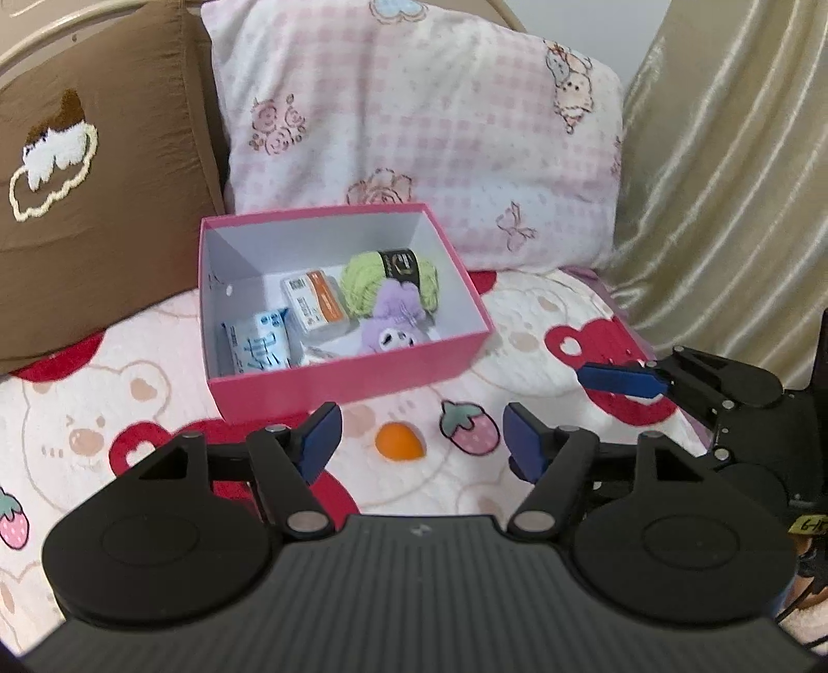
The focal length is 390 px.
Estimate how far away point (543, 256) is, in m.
0.607
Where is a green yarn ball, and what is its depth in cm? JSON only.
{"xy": [393, 279], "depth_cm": 44.4}
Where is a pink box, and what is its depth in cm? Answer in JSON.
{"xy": [352, 380], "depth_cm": 37.1}
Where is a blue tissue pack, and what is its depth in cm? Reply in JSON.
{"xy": [258, 344], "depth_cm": 40.3}
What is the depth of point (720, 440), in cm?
13.0
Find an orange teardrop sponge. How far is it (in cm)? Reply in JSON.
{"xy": [399, 440], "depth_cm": 37.8}
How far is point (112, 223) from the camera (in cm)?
31.8
